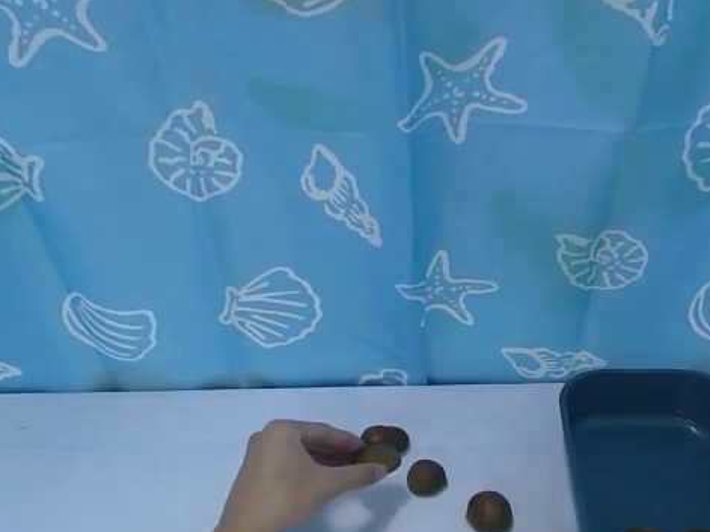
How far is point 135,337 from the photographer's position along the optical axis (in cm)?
73.4

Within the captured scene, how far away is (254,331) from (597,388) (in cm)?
33.0

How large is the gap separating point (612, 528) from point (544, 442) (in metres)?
0.127

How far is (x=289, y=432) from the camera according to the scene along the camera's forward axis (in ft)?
1.821

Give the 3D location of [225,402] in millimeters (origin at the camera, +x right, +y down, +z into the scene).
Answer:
(-130, 154, 758)

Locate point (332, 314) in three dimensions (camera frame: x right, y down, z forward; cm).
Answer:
(-2.1, 5.3, 72.4)

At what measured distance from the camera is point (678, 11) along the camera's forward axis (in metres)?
0.522

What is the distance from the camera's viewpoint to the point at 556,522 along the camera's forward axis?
0.599 meters

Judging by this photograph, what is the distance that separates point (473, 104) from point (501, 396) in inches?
12.96

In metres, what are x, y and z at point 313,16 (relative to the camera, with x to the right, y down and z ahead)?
(-0.028, -0.194, 0.554)

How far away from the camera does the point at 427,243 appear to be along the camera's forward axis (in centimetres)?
66.3

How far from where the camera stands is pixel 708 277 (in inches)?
26.37

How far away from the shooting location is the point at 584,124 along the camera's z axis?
58.4 cm

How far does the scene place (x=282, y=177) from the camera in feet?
2.103

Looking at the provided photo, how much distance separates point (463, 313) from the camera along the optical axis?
0.709 m

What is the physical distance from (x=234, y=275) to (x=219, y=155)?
0.126 meters

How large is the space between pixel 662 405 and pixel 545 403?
0.120 m
